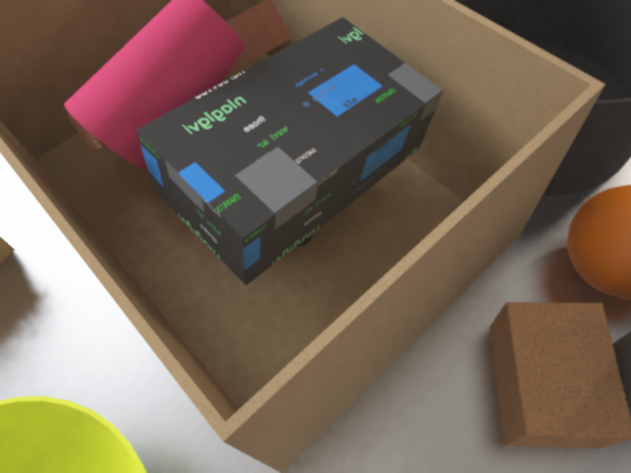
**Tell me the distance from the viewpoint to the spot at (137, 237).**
Approx. 44.0 centimetres.

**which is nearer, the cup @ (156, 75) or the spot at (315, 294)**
The cup @ (156, 75).

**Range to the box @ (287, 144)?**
Approx. 29.6 centimetres.

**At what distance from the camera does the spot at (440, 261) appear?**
Approx. 26.1 centimetres.

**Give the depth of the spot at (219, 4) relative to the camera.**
Approx. 52.3 centimetres.

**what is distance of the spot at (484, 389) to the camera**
Approx. 35.8 centimetres.

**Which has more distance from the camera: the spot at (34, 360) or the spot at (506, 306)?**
The spot at (34, 360).

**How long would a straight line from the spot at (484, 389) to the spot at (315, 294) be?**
Approx. 14.3 centimetres.

